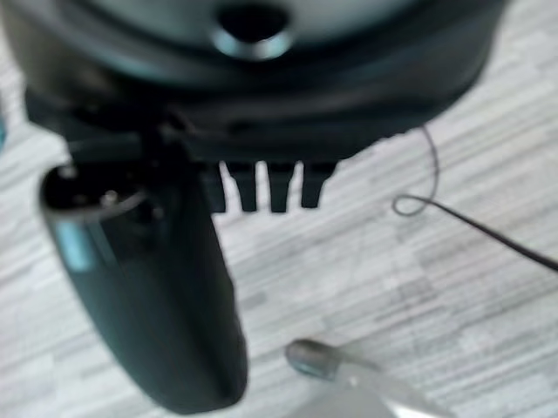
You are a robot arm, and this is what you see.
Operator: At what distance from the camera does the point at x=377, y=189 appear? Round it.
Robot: It's roughly 27 in from the lens.
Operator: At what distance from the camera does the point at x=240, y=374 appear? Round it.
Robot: It's roughly 4 in from the lens.
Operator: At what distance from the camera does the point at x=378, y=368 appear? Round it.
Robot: It's roughly 23 in from the lens.
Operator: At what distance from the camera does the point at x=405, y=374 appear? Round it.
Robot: It's roughly 22 in from the lens.
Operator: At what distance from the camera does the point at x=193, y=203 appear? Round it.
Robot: It's roughly 3 in from the lens.
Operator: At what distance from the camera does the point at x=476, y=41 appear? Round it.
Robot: It's roughly 2 in from the lens.
